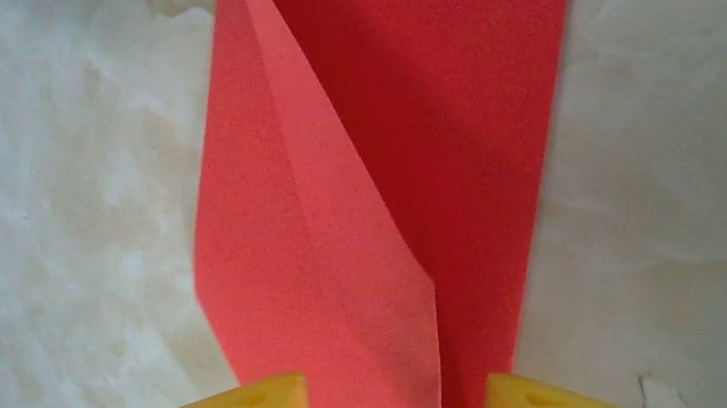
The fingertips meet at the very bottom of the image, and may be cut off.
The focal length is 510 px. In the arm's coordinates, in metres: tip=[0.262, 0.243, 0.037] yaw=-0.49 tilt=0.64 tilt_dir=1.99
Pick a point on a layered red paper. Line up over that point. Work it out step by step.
Layered red paper: at (384, 79)
Spot straight below the gripper: (454, 355)
Offset right in the picture ≈ -0.018 m
Offset up in the picture ≈ 0.063 m
Picture right, in the arm's axes = (cos(yaw), sin(yaw)) = (cos(-0.49), sin(-0.49)) = (0.882, -0.471)
Picture up, in the arm's axes = (-sin(yaw), cos(yaw)) = (0.471, 0.882)
Move = offset right · picture right + offset up · picture up = -0.018 · (0.882, -0.471) + 0.063 · (0.471, 0.882) = (0.014, 0.064) m
Target = tip + move = (0.262, 0.243) + (0.014, 0.064) = (0.276, 0.307) m
Distance to move = √(0.014² + 0.064²) = 0.066 m
Lined up already (within 0.02 m)? 0.066 ≥ 0.02, so no
